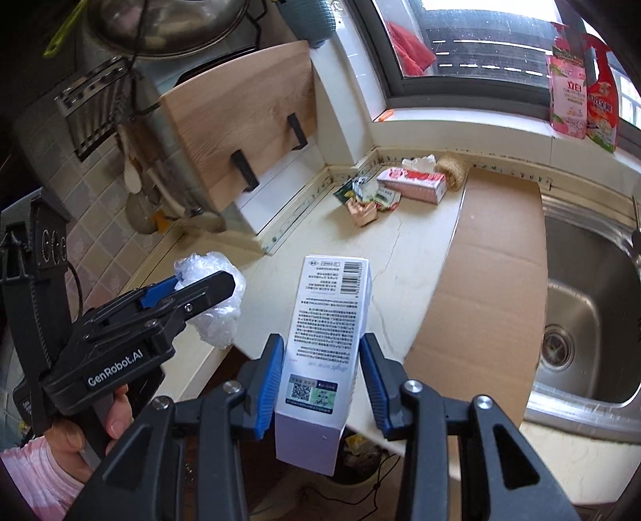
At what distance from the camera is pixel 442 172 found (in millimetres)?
390

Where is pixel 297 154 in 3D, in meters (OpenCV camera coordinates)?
(-0.051, -0.259, 0.481)

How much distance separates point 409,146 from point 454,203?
7.96 inches

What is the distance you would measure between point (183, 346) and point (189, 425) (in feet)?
1.398

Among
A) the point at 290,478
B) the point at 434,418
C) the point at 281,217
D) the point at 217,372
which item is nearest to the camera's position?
the point at 434,418

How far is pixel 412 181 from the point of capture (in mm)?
396

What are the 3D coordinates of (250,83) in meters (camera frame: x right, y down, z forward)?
(-0.104, -0.282, 0.270)

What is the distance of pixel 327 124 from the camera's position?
451 millimetres

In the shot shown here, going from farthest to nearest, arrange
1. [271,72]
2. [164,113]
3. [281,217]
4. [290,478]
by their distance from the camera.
[290,478] → [281,217] → [271,72] → [164,113]

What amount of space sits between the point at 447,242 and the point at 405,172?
17.4 cm

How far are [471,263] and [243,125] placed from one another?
385 millimetres

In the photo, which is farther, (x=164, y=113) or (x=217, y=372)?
(x=217, y=372)

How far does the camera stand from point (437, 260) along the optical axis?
32.3 centimetres

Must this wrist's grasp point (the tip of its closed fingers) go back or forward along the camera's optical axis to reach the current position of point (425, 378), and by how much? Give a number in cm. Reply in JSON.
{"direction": "forward", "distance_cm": 10.0}

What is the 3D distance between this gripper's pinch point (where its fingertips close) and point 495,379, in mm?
206

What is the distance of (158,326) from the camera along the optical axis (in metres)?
0.090

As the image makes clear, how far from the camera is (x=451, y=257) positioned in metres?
0.307

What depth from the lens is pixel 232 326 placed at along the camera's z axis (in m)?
0.150

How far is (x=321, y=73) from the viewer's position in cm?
35.6

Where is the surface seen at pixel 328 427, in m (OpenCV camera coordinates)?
(0.003, 0.070, 0.099)

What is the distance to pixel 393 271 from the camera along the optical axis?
13.47 inches

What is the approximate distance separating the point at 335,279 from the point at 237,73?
1.088 feet

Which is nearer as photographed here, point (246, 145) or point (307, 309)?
point (307, 309)

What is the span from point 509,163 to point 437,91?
25.7 cm

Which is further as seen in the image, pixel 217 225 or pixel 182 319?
pixel 217 225

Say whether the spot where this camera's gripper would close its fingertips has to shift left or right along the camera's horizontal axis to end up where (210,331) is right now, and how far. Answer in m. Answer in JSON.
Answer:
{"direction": "left", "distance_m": 0.071}

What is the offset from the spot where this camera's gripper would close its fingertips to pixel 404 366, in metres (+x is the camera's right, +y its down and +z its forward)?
(0.091, 0.064, 0.119)
